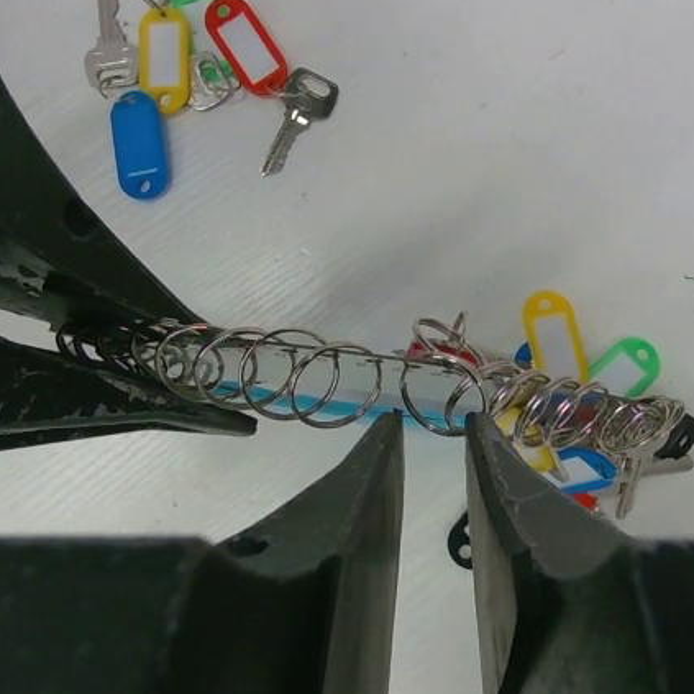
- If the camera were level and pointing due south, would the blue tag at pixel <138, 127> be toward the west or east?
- east
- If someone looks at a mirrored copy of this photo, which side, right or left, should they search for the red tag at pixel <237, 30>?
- right
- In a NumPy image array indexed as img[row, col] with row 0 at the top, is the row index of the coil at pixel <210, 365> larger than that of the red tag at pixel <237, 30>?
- yes
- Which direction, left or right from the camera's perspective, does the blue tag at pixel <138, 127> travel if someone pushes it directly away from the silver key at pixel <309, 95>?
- left
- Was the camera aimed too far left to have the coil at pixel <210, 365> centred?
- no
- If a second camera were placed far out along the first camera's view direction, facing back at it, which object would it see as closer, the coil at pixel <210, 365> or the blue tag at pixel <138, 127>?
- the blue tag
